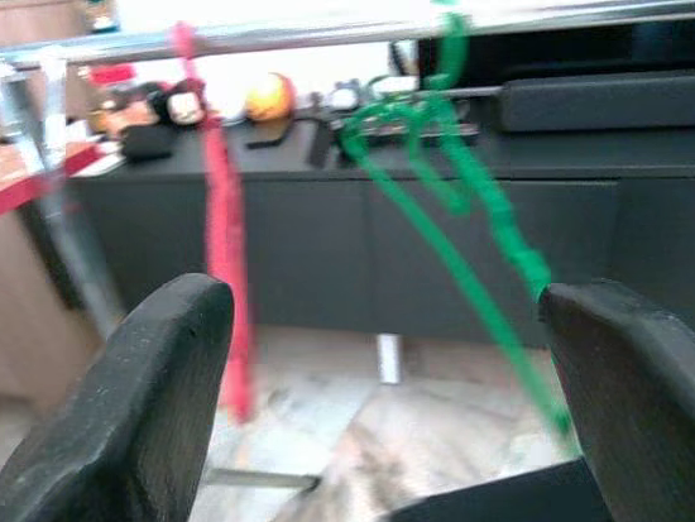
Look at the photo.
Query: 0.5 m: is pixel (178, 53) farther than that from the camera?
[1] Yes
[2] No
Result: 2
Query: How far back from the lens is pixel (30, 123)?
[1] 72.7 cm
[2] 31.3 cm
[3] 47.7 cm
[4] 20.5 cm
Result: 3
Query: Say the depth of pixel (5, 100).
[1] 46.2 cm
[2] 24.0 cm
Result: 1
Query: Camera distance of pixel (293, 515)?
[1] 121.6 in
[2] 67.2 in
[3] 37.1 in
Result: 3
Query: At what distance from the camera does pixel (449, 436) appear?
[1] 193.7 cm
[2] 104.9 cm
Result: 2
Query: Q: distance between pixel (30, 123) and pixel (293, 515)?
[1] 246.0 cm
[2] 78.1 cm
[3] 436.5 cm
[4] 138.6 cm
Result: 2
